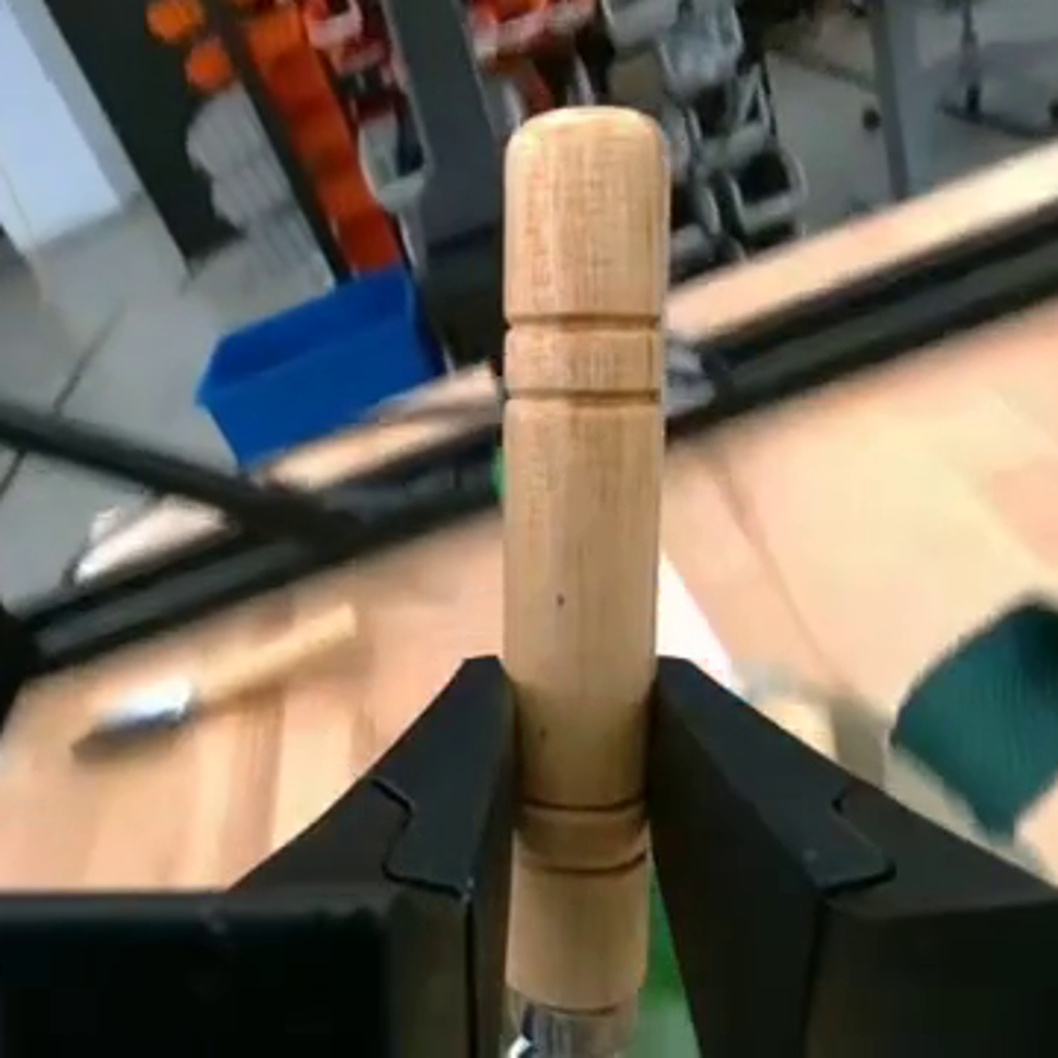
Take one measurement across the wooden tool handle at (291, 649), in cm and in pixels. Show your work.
Physical size ~ 9.1 cm
Edge pixels: (198, 695), (357, 618)
Size in pixels = sqrt((357 - 198)**2 + (695 - 618)**2) = 177 px
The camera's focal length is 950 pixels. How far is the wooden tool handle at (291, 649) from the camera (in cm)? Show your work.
Depth = focal length * physical size / size in pixels = 950 * 9.1 / 177 = 48.8 cm
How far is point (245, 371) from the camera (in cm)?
233.3
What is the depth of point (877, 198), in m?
2.593
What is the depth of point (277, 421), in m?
2.147
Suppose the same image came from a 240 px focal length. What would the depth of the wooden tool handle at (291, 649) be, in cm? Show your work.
Depth = focal length * physical size / size in pixels = 240 * 9.1 / 177 = 12.3 cm
